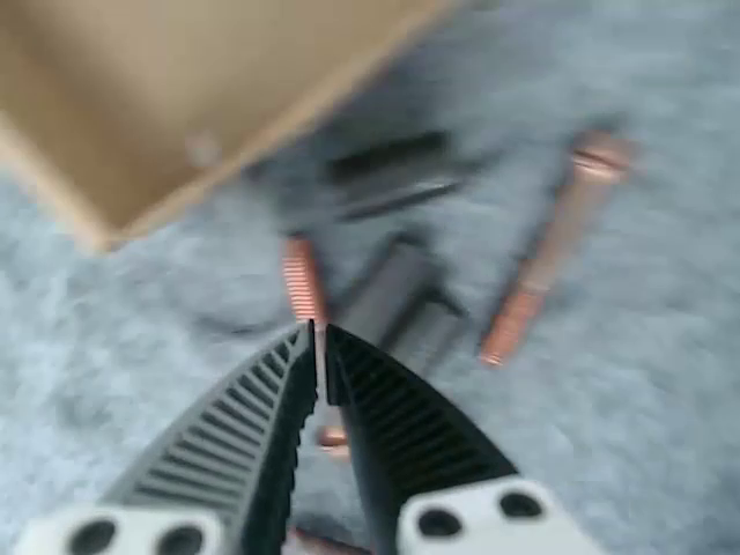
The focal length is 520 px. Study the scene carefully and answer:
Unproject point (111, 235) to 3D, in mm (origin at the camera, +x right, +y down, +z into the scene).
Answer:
(-56, -10, 114)

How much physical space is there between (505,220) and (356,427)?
0.279 ft

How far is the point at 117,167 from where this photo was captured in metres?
0.136

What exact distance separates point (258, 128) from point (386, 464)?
0.101 meters

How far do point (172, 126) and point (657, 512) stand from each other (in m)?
0.207

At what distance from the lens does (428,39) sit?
0.463 feet

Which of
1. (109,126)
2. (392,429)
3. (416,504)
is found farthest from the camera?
(109,126)

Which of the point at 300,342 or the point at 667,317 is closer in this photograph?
the point at 300,342

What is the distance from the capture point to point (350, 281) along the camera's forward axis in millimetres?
162

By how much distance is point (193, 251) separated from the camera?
160 millimetres

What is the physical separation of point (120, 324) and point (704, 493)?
0.208 m

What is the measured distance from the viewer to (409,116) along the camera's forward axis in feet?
0.483

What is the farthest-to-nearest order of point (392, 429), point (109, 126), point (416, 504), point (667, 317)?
point (667, 317) > point (109, 126) > point (392, 429) > point (416, 504)

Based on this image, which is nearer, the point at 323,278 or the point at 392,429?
the point at 392,429

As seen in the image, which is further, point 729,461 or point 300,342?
point 729,461

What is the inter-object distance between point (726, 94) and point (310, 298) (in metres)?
0.130

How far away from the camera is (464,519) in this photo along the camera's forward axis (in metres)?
0.072

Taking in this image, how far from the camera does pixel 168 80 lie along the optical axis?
0.144m

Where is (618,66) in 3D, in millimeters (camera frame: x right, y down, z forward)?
(68, -58, 143)

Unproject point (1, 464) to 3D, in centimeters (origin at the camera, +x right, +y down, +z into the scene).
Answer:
(-13.0, 6.6, 18.4)

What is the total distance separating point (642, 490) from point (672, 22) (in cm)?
15.1

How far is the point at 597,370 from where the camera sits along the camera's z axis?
0.560 feet

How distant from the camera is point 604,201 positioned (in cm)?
15.4
